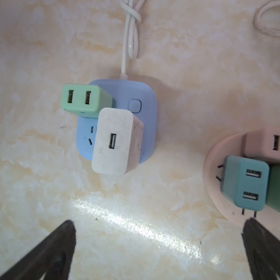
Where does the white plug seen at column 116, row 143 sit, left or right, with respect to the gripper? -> left
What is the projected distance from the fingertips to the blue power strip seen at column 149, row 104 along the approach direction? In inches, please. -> roughly 5.3 inches
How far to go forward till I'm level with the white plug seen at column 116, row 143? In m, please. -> roughly 0.068 meters
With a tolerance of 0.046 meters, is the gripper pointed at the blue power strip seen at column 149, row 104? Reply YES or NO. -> YES
